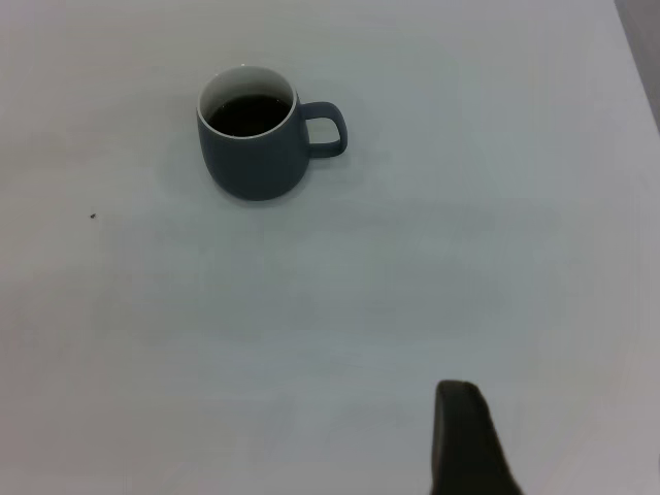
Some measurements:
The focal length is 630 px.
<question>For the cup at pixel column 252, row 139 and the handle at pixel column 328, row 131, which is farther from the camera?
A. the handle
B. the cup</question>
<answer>A.</answer>
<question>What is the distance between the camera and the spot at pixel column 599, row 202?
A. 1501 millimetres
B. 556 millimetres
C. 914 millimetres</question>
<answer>B.</answer>
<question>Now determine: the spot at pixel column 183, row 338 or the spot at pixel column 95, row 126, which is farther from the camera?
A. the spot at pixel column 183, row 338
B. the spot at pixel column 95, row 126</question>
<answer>B.</answer>
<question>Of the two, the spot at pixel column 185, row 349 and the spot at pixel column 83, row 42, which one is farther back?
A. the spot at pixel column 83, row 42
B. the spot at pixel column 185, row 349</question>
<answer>A.</answer>
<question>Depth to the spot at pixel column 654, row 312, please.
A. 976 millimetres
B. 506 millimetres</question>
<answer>B.</answer>
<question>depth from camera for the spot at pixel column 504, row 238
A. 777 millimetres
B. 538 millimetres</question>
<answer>B.</answer>
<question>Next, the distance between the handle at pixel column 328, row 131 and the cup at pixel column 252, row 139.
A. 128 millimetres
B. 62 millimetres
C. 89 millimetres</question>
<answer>A.</answer>
